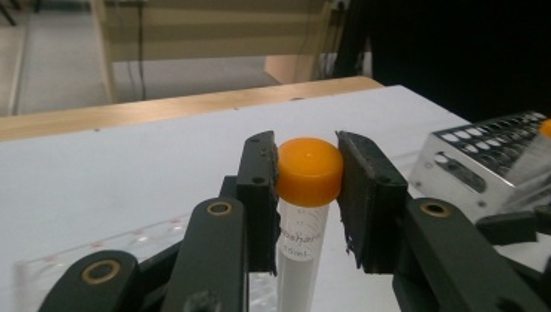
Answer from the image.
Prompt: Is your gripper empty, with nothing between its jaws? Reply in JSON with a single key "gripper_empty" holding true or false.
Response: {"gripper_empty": false}

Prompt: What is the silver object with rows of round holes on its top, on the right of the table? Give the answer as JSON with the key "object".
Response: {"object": "metal tube rack"}

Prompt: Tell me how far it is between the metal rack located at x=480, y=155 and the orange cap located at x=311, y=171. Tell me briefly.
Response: Estimated: 0.337 m.

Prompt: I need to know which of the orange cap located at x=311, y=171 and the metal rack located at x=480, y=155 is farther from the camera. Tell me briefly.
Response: That's the metal rack.

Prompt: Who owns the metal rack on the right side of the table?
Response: I can't tell who owns the rack from this photo.

